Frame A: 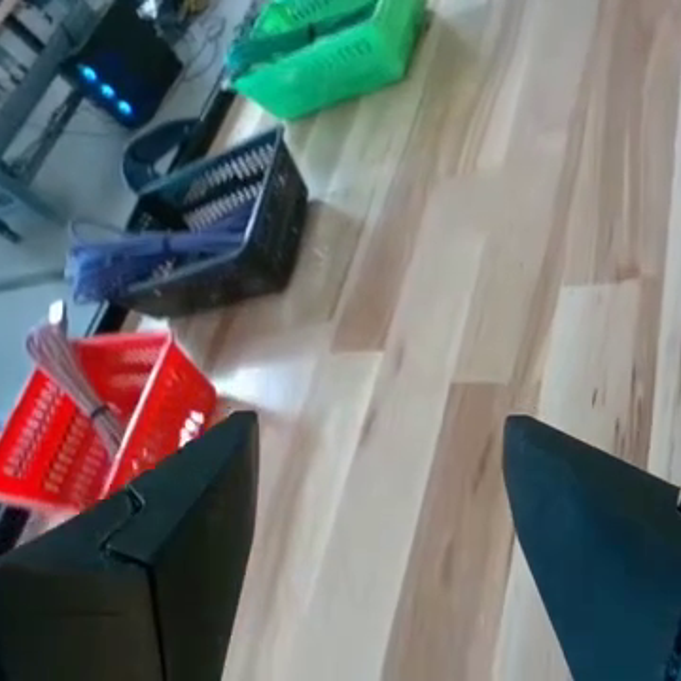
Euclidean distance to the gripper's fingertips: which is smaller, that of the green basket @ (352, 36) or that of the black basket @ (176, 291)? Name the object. The black basket
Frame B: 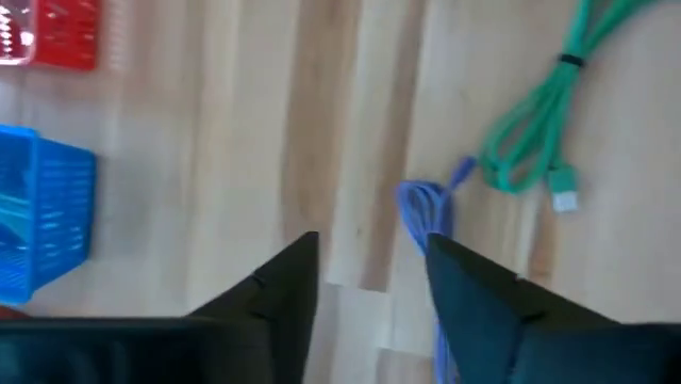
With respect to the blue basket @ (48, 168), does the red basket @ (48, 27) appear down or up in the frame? Up
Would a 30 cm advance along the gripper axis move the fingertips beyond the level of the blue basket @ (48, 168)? Yes
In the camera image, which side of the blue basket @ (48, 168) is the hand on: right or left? Right
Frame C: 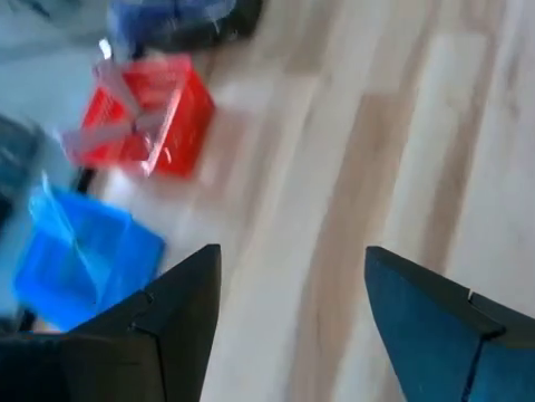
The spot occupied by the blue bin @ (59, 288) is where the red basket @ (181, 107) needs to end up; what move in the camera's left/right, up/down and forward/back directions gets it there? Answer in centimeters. Left 14.4 cm; down 18.0 cm; forward 5.5 cm
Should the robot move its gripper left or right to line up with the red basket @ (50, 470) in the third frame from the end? Left
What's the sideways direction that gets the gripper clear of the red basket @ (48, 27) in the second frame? Right
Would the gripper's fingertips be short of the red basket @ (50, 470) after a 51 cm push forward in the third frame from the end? No
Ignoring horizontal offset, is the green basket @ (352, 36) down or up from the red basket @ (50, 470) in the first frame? Up
